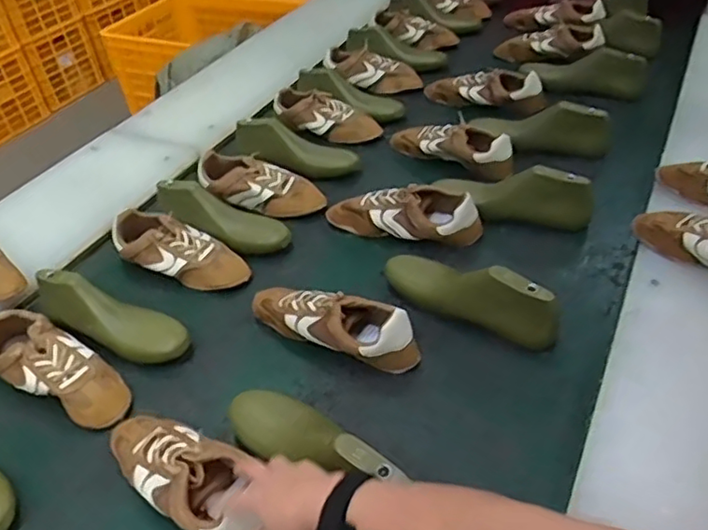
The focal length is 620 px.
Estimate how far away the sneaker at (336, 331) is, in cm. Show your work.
Edge pixels: (255, 294), (420, 353)
Real span parallel to the image plane ≈ 24.5 cm
Span in pixels = √((420 - 255)² + (353 - 294)²) = 175 px
Depth = focal length × real span / span in pixels = 620 × 24.5 / 175 = 86.8 cm
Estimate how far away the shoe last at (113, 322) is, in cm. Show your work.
Edge pixels: (35, 275), (189, 347)
Real span parallel to the image plane ≈ 25.0 cm
Span in pixels = √((189 - 35)² + (347 - 275)²) = 170 px
Depth = focal length × real span / span in pixels = 620 × 25.0 / 170 = 91.2 cm
